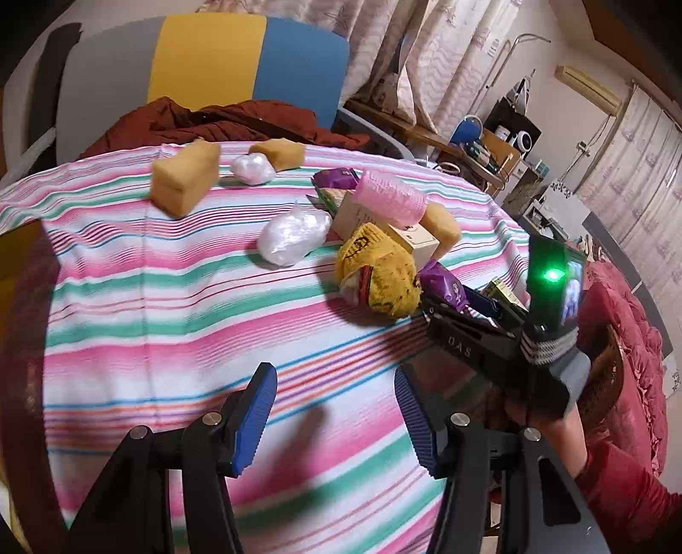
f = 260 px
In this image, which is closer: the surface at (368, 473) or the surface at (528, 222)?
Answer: The surface at (368, 473)
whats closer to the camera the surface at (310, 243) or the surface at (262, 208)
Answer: The surface at (310, 243)
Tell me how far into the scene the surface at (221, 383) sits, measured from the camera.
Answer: Approx. 0.143 m
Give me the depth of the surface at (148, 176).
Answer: Approx. 0.239 m
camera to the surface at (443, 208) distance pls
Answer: Approx. 0.265 m
